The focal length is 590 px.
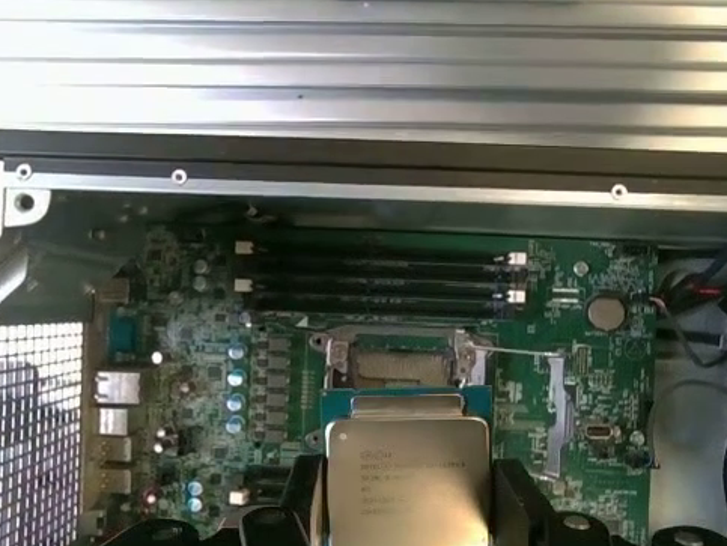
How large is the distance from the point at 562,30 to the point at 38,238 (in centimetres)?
31.4

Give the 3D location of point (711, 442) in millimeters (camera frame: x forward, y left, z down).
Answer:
(334, -200, 98)

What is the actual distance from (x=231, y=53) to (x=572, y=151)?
252 millimetres

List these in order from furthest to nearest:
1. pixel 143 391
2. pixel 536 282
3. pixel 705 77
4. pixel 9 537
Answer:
1. pixel 705 77
2. pixel 536 282
3. pixel 143 391
4. pixel 9 537

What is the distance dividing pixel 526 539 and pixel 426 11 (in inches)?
13.15

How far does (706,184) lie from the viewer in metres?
0.188

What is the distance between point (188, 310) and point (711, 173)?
0.862 feet

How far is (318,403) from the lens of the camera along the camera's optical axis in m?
0.330

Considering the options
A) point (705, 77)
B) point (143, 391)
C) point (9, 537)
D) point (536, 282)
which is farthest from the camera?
point (705, 77)

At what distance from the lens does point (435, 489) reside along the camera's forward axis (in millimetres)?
136

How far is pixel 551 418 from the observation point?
1.084 feet

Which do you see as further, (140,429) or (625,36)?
(625,36)

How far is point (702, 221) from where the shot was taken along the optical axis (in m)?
0.237

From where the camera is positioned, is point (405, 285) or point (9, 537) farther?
point (405, 285)

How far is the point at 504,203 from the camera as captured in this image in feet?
0.625

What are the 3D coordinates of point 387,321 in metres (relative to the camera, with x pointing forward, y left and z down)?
(0.334, -0.014, 0.027)

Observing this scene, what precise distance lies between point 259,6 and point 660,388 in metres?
0.331

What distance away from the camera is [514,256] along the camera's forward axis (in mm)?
321

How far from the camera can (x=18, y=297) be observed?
0.696ft

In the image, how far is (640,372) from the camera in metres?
0.332

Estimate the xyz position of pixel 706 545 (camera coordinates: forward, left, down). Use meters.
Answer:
(0.095, -0.057, 0.045)

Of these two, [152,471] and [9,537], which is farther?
[152,471]

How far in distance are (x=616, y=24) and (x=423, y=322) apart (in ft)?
0.712
